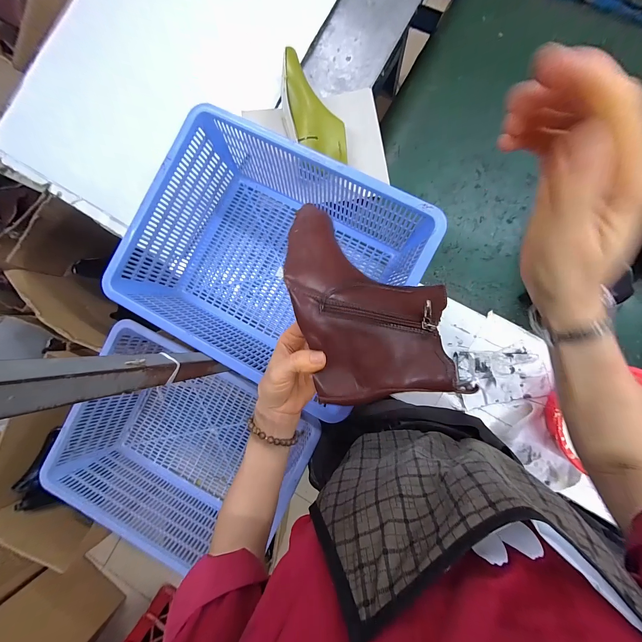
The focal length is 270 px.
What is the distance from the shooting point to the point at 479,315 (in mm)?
552

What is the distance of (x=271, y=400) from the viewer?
1.040 feet

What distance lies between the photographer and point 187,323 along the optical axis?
487 mm

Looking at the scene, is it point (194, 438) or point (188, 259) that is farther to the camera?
point (194, 438)

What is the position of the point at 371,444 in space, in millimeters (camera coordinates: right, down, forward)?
(66, 160, 354)

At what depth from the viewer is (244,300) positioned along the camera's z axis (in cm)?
60.3

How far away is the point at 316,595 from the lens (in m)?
0.190

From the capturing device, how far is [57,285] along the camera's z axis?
1058 millimetres

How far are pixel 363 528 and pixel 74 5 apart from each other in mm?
1210

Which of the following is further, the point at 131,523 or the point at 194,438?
the point at 194,438

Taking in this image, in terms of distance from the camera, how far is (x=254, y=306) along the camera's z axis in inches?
23.71

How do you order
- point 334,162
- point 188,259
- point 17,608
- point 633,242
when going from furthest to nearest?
point 17,608 → point 188,259 → point 334,162 → point 633,242

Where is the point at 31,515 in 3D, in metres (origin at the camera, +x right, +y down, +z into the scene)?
(-1.031, 0.694, 0.976)

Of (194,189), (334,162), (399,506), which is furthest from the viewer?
(194,189)

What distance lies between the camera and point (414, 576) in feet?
0.561

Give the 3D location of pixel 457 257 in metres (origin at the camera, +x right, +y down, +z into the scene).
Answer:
(0.298, -0.140, 0.601)

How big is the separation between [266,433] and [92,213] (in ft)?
2.183

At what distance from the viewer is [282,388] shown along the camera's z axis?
30.3 cm

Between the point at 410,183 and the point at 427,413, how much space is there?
50.1 cm

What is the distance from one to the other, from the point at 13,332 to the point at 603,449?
178.3cm

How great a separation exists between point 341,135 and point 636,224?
0.549m

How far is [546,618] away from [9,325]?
170.1 cm

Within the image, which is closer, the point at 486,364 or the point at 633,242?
the point at 633,242
